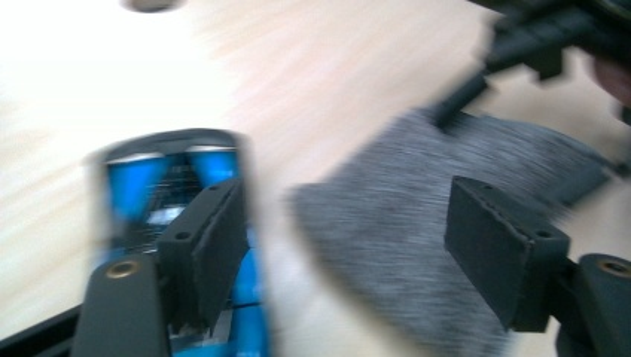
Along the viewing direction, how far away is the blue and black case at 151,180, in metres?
0.145 m.
